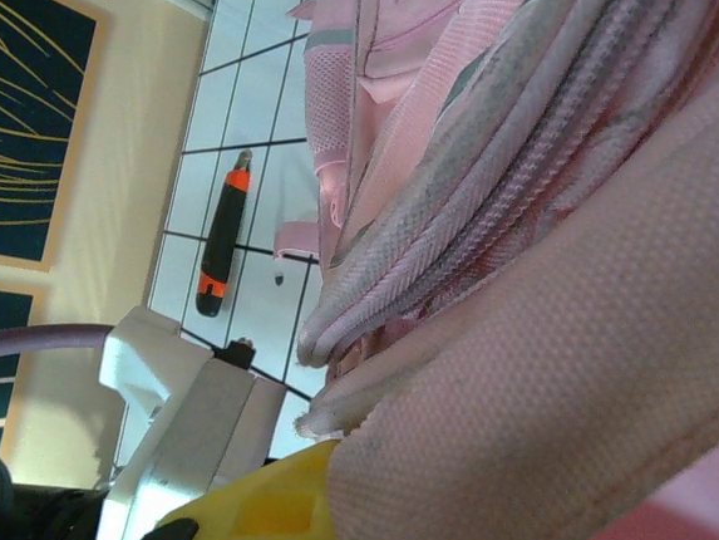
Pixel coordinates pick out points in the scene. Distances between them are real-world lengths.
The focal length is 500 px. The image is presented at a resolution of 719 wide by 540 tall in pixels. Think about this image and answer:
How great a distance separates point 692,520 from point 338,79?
0.288 metres

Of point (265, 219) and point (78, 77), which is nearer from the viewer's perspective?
point (265, 219)

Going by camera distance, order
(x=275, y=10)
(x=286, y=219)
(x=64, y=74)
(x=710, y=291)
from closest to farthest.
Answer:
(x=710, y=291) → (x=286, y=219) → (x=275, y=10) → (x=64, y=74)

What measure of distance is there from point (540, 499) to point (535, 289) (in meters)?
0.024

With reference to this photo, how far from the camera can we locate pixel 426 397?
0.062 meters

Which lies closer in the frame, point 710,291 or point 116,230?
point 710,291

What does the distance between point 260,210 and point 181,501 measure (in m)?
0.367

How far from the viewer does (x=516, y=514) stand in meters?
0.057

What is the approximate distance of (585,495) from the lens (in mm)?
55

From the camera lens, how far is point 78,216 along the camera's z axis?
0.621 meters

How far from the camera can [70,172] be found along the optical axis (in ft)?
2.001

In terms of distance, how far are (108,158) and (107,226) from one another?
3.47 inches

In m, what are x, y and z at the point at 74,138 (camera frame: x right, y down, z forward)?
(-0.355, -0.164, 0.607)

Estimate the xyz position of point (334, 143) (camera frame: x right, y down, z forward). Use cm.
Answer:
(-1.6, -7.9, 31.2)

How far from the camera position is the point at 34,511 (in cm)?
16.6

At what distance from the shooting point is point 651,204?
0.053m

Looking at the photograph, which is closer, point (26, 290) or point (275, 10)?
point (275, 10)

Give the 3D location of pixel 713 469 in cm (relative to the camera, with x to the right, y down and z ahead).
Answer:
(13.5, 7.6, 19.0)

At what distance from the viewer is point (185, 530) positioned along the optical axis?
60mm

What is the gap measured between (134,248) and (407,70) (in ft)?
1.709

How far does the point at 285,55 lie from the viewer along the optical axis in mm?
473

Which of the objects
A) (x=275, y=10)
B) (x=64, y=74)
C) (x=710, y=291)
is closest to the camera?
(x=710, y=291)

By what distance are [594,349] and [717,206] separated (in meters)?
0.018
